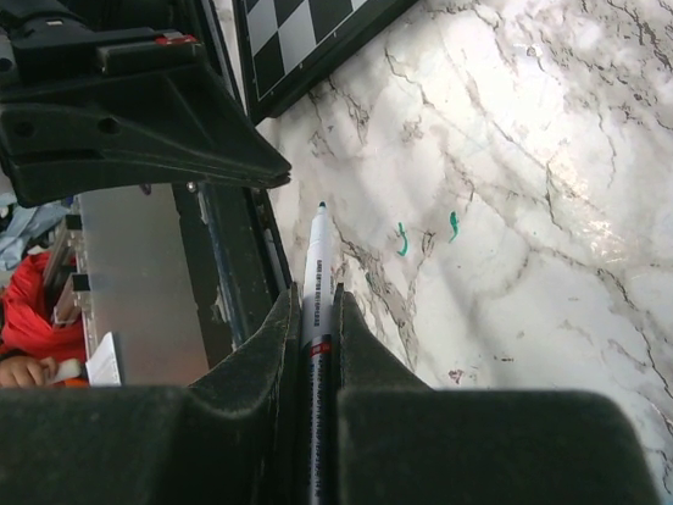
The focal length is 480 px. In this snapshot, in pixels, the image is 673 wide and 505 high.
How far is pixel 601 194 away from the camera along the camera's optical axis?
186 mm

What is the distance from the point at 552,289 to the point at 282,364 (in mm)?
147

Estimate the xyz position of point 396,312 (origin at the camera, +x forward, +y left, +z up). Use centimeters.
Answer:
(27.1, -3.4, -3.4)

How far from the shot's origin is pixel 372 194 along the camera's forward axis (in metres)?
0.285

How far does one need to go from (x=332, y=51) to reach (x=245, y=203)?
16.6 cm

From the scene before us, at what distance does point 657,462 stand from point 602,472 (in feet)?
0.590

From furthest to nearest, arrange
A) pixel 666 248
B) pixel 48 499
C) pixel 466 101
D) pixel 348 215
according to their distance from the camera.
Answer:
pixel 348 215 > pixel 466 101 > pixel 666 248 > pixel 48 499

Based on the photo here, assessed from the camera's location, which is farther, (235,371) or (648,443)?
(648,443)

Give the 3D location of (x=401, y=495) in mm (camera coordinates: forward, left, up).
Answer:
(34, -5, -17)

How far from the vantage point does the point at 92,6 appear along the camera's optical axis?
0.431m

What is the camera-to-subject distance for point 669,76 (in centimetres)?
16.7

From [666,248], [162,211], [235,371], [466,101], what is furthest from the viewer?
[162,211]

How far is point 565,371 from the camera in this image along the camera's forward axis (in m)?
0.198

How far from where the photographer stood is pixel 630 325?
7.02 inches

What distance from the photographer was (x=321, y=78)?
0.311 metres

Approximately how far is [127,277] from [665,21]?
2.081 feet

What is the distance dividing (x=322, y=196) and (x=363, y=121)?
0.195 ft

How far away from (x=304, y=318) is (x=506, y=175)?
13.4 cm

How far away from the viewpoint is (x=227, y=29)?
0.427 metres

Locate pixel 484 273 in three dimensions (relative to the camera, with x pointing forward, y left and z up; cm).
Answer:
(22.7, -7.0, -1.0)

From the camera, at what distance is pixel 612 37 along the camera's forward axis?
0.593 feet

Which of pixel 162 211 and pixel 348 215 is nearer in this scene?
pixel 348 215
